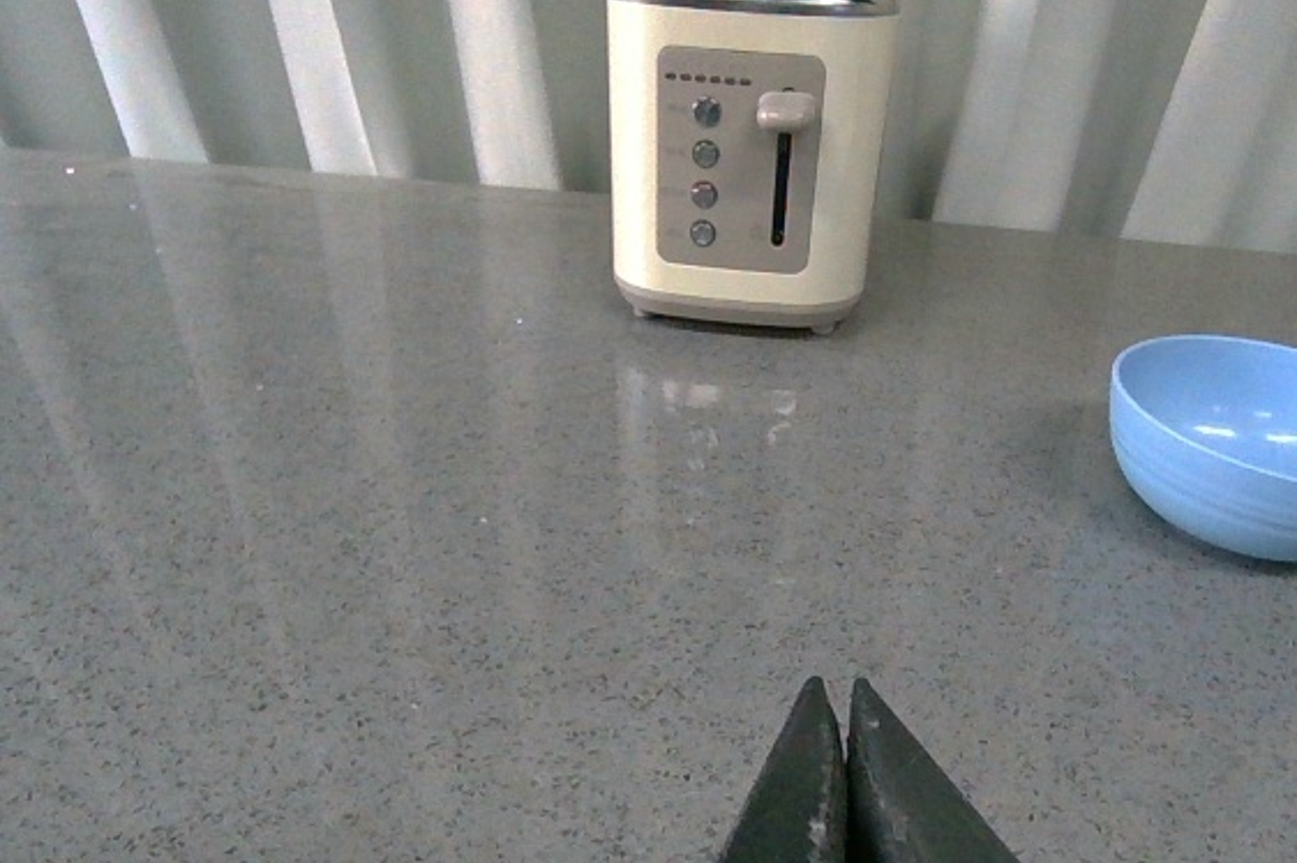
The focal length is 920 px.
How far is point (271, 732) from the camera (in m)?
0.275
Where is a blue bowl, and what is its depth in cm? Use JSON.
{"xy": [1279, 453], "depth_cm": 41.2}
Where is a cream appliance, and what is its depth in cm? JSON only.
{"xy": [751, 65], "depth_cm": 44.9}
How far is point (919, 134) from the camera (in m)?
0.738
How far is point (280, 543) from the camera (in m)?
0.354
